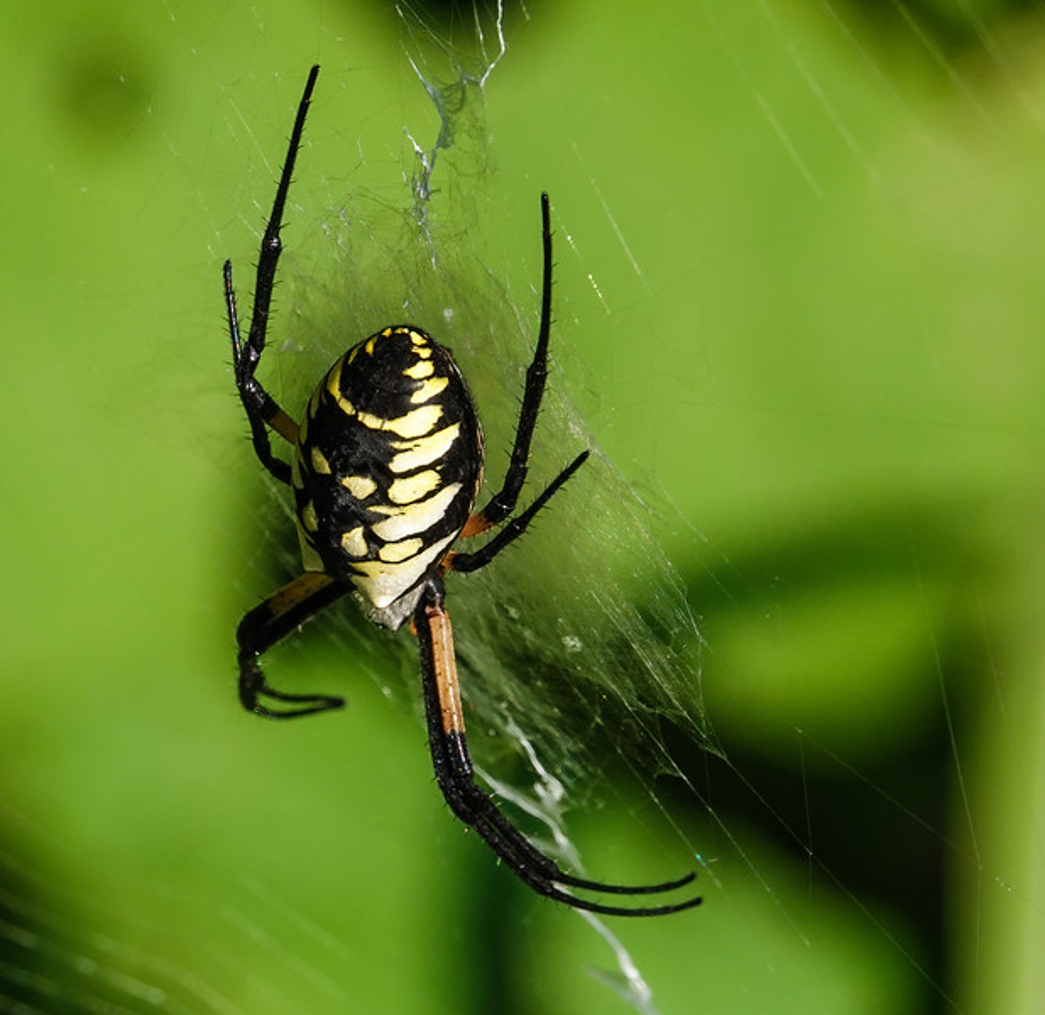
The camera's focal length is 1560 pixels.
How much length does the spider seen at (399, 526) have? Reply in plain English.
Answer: 5.7 cm.
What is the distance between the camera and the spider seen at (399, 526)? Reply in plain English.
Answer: Roughly 10.4 cm.
